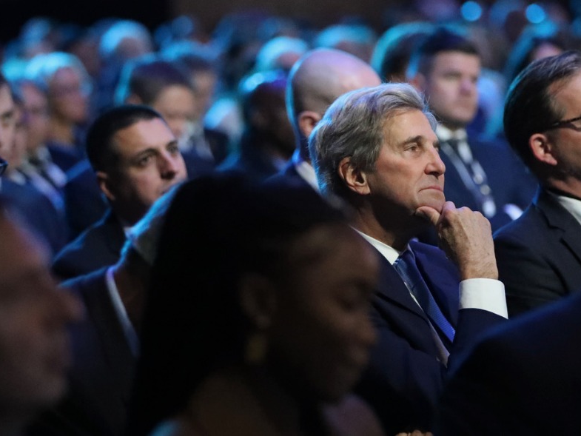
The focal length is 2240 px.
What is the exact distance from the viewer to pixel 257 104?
11377 millimetres

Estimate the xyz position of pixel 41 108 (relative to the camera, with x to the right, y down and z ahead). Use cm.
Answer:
(-159, -70, 1435)

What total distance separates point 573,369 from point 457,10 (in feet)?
71.6

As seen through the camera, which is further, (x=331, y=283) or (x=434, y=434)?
(x=434, y=434)

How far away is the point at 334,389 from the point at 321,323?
0.41 feet

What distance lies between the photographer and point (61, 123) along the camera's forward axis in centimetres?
1612

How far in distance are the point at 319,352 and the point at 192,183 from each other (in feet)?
2.19

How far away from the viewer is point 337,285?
4040mm

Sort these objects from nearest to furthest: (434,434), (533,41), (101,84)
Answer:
(434,434)
(533,41)
(101,84)

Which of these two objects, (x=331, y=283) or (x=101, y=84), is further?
(x=101, y=84)

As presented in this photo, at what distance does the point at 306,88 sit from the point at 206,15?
62.1 ft

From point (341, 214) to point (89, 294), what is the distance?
209cm

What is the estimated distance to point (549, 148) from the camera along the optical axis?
26.0 ft

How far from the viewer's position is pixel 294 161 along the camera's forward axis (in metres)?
9.40

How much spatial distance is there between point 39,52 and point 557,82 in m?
14.1

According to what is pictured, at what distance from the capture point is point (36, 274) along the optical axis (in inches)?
149

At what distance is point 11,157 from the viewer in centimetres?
1125

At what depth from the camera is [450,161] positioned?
1051 centimetres

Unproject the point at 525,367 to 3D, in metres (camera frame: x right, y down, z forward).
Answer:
(0.48, 0.31, 4.59)

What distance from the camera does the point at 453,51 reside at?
39.0 feet

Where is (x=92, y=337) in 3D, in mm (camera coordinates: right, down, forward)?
(-542, 328, 6116)

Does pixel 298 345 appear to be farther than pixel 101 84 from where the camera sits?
No

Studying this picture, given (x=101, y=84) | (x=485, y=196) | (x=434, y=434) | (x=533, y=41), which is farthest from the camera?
(x=101, y=84)
